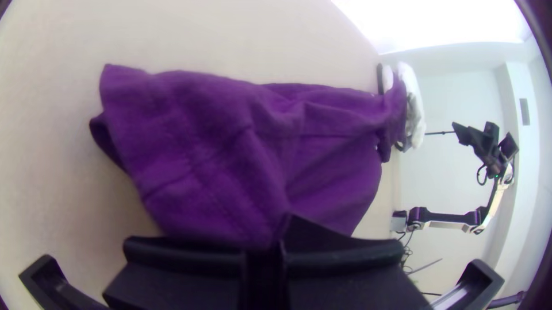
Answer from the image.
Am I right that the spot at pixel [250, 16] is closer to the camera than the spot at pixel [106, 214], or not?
no
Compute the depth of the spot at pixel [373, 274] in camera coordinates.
3.9 centimeters
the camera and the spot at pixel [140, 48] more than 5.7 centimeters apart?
yes
